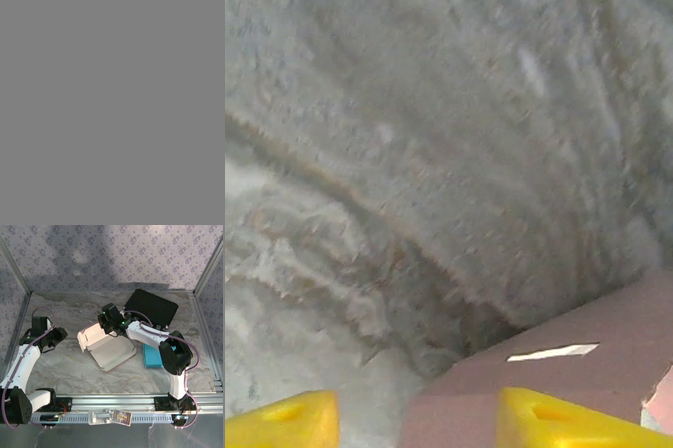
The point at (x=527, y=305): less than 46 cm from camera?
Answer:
yes
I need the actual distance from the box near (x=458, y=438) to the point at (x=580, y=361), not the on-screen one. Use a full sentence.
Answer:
The point at (x=580, y=361) lies at a distance from the box near (x=458, y=438) of about 5.6 cm.
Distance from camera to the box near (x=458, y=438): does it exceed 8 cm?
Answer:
yes
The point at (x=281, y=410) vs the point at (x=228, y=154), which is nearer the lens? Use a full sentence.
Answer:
Between the point at (x=281, y=410) and the point at (x=228, y=154), the one more in the foreground is the point at (x=281, y=410).
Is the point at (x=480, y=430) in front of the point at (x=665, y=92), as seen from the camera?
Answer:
yes
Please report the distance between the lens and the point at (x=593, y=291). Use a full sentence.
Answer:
The photo places the point at (x=593, y=291) at a depth of 35.4 cm.
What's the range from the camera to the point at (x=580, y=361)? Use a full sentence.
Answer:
From the lens, the point at (x=580, y=361) is about 19.4 cm away.
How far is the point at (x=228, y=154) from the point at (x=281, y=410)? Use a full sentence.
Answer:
The actual distance between the point at (x=228, y=154) and the point at (x=281, y=410) is close to 15.8 cm.
